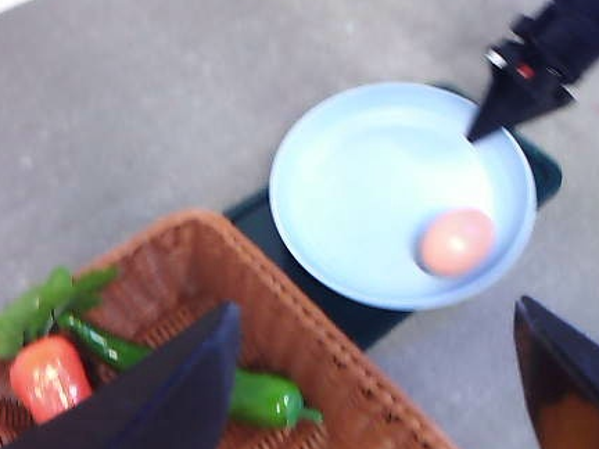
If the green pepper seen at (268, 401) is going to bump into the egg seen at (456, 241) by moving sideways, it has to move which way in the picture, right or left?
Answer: right
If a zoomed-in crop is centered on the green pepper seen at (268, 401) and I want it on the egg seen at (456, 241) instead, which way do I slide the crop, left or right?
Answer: right
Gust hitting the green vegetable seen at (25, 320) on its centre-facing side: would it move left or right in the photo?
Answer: left
